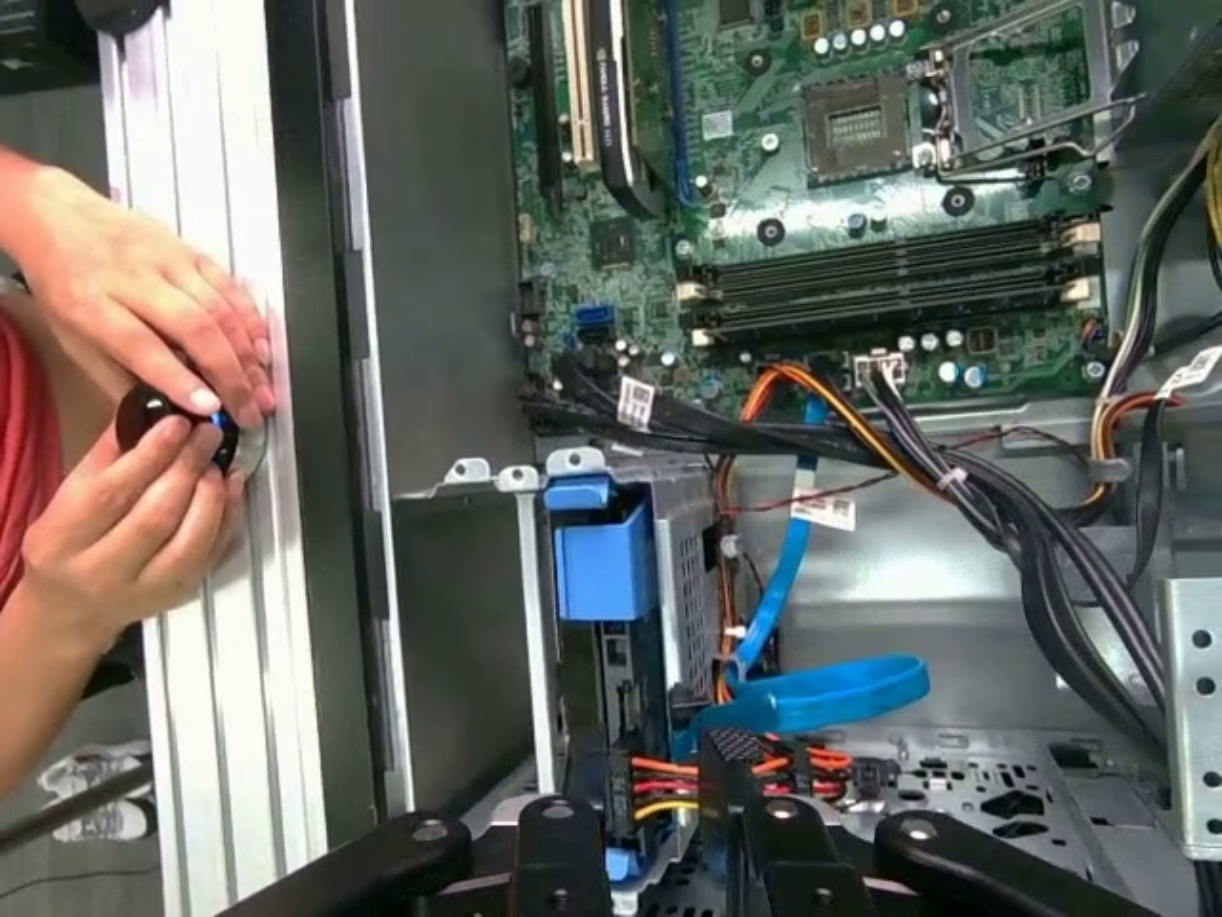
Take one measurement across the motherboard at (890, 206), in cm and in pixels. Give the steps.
Real size ≈ 24.9 cm
Opposite edges: (518, 206), (1104, 206)
Apparent size = 1104 - 518 = 586 px
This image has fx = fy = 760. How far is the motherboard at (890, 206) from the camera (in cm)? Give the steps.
Depth = focal length × real size / apparent size = 760 × 24.9 / 586 = 32.3 cm
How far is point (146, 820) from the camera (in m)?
1.516
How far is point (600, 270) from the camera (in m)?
0.356
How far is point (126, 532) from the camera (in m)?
0.388
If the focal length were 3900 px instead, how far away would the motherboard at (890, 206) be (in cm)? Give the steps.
Depth = focal length × real size / apparent size = 3900 × 24.9 / 586 = 165.7 cm
